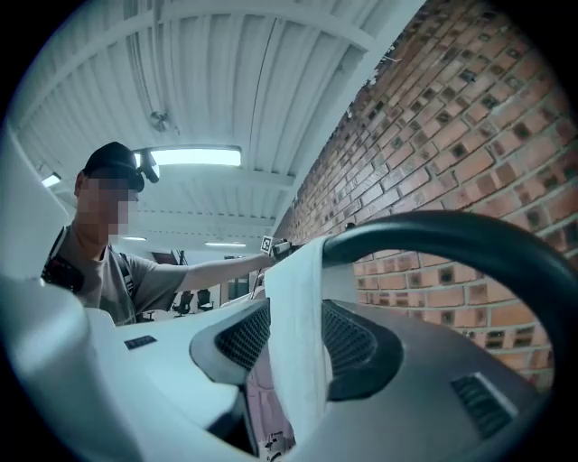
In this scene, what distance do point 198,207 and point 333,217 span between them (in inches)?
112.19

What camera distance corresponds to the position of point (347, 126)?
0.679 m

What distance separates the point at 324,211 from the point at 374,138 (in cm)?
53.7

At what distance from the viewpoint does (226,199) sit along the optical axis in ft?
7.839

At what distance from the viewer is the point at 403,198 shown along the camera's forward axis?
15.34 inches

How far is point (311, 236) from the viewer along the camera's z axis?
1109 mm

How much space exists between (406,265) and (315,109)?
1430 mm

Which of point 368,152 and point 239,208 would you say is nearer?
point 368,152

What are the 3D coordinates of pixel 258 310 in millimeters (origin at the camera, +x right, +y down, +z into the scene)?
(-24, 57, 90)

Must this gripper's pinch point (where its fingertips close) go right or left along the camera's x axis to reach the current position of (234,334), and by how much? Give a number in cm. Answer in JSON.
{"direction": "left", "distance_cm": 2.5}

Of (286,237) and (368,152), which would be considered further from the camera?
(286,237)

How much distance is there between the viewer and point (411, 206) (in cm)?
35.9

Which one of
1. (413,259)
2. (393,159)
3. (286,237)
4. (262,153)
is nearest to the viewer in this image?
(413,259)

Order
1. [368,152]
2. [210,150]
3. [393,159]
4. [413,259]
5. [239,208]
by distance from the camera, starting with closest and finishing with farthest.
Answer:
1. [413,259]
2. [393,159]
3. [368,152]
4. [210,150]
5. [239,208]

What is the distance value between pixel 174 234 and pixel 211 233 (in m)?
1.334

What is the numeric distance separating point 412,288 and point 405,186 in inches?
13.35

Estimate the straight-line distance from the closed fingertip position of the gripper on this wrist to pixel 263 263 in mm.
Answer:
429

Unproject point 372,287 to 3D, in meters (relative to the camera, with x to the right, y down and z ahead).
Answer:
(0.333, 0.228, 0.491)

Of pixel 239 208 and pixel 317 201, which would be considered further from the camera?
pixel 239 208

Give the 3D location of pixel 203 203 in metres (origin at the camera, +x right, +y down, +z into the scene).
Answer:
(-1.745, -0.570, 2.413)

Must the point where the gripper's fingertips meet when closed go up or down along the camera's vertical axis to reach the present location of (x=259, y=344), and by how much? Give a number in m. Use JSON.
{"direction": "down", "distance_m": 0.031}

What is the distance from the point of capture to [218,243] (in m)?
3.751

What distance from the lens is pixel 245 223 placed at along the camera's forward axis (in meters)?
3.114

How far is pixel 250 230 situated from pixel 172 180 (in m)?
2.660

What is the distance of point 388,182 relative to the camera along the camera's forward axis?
1.458 feet

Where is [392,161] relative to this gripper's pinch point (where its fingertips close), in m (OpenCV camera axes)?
(0.395, -0.327, 0.314)

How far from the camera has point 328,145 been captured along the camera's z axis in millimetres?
898
